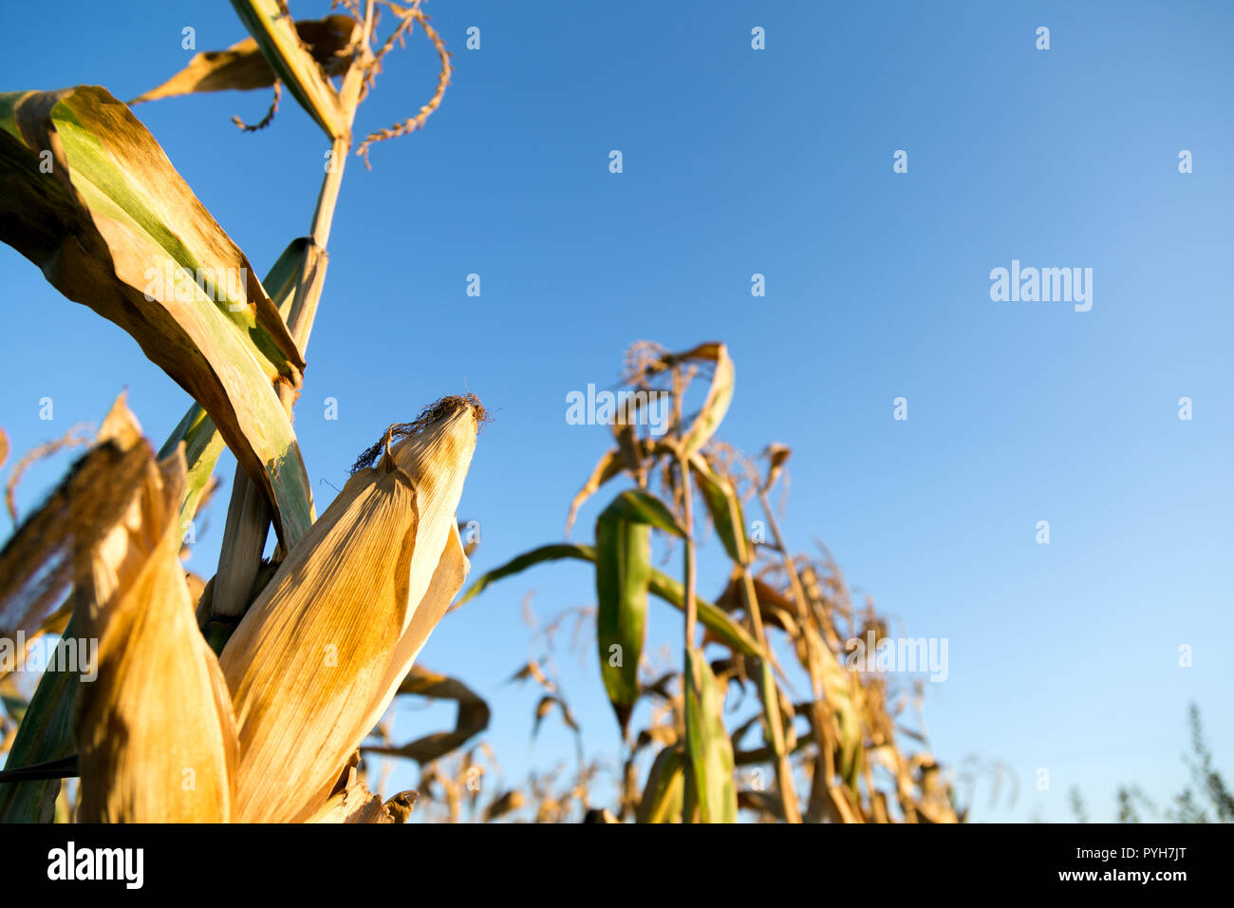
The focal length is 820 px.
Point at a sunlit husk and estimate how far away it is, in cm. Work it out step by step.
Position in the image: (346, 617)
Edges: (243, 818), (461, 403)
Span in pixels = sqrt((461 - 243)^2 + (818 - 403)^2) = 469 px
True span ≈ 24.5 cm
Distance from the camera = focal length * true span / span in pixels = 820 * 24.5 / 469 = 42.8 cm
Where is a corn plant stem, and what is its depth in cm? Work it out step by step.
Position in the image: (811, 668)
Edges: (764, 489), (815, 813)
Span in pixels = sqrt((815 - 764)^2 + (813 - 489)^2) = 328 px
True span ≈ 59.5 cm
Distance from the camera = focal length * true span / span in pixels = 820 * 59.5 / 328 = 148.8 cm
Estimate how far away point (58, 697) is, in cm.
45.1
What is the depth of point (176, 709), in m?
0.38
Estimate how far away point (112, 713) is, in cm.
37.1
